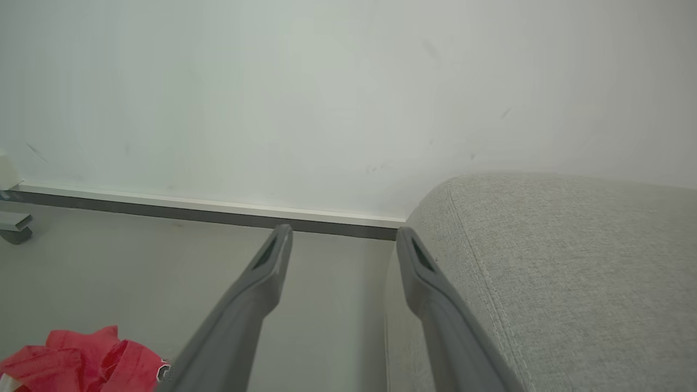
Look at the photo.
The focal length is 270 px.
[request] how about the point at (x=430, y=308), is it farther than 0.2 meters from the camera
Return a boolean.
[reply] false
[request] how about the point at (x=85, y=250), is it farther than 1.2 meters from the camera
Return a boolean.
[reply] false
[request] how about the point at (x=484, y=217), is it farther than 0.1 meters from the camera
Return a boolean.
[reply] true
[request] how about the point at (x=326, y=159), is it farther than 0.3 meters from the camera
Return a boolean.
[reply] true
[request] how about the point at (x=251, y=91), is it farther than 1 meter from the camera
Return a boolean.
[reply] false
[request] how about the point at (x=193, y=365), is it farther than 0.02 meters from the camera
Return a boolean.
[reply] true
